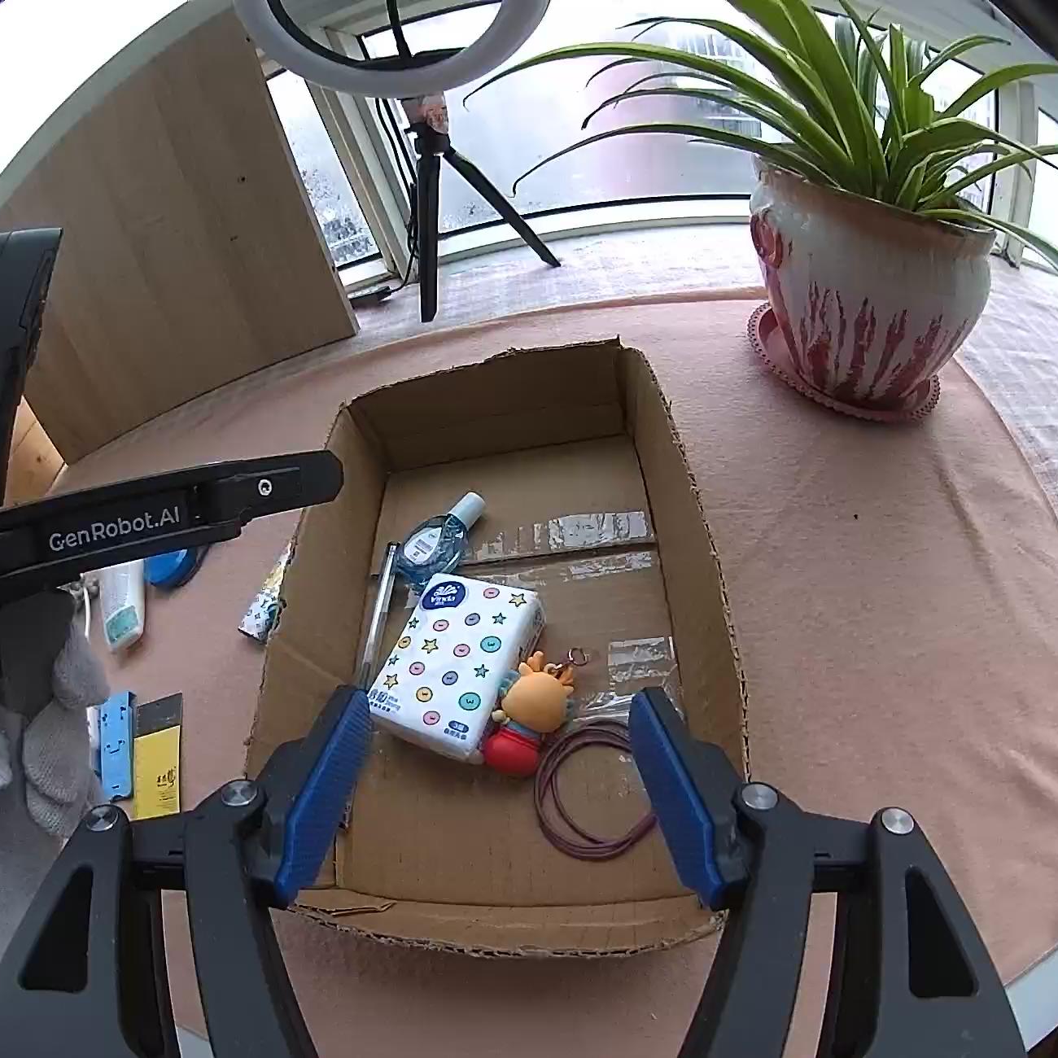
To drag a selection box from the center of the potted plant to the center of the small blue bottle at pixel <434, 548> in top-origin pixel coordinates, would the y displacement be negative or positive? positive
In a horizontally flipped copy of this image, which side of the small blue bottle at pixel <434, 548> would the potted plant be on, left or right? left
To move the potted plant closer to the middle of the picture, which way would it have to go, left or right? left
